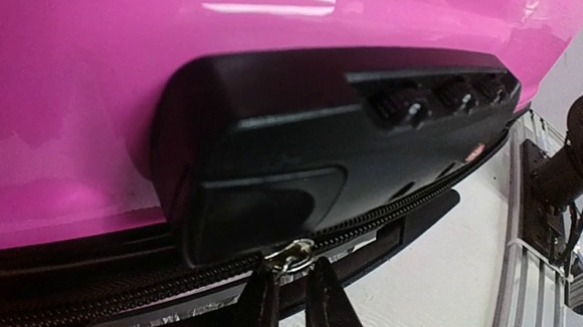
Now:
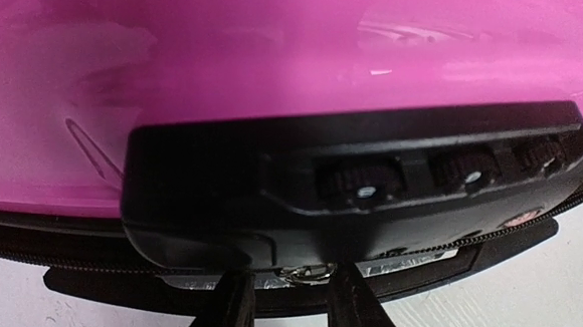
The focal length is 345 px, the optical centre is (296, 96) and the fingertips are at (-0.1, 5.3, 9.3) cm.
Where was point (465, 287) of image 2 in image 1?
[395, 266]
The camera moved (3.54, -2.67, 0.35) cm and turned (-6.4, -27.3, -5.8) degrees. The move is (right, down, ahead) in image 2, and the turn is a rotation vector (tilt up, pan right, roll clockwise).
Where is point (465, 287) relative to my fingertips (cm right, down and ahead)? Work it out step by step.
In image 1: (395, 266)
Lens distortion: too large to triangulate
Estimated depth ≈ 18.3 cm
Right of the camera ≈ 11.2 cm
Down from the camera ≈ 12.6 cm
From the fingertips = (right, down, depth) - fingertips = (11.2, 12.6, 18.3) - (-0.1, 5.3, 9.3) = (11.3, 7.3, 9.0) cm
Would the fingertips close on that exact spot? no
